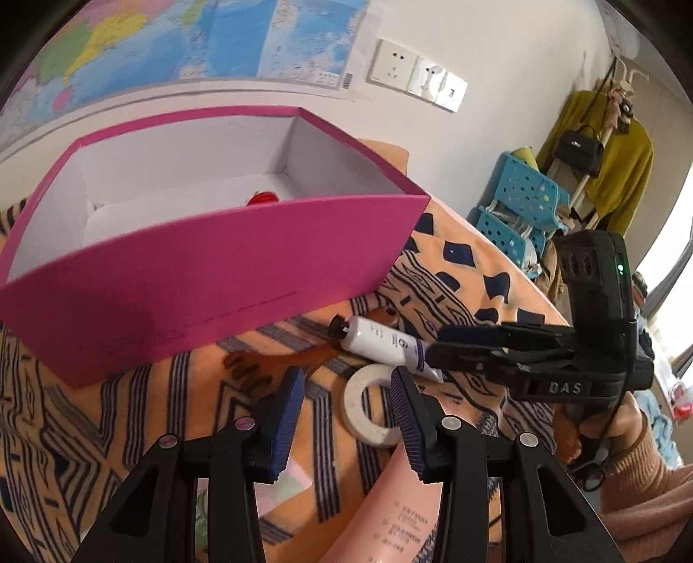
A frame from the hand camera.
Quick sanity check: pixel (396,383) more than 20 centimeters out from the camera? nope
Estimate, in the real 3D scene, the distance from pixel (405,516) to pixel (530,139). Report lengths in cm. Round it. 109 centimeters
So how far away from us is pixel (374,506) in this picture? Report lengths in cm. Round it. 11 centimeters
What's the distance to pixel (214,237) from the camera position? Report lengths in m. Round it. 0.11 meters
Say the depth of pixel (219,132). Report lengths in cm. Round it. 24 centimeters
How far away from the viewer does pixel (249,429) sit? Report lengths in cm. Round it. 7 centimeters
